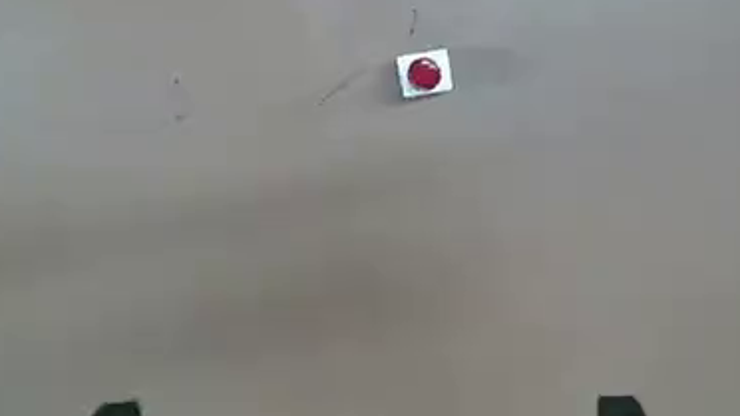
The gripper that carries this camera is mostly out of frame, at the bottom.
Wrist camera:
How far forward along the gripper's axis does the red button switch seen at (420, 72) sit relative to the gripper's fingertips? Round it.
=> Approx. 42 cm.
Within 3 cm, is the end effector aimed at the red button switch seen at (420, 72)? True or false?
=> False
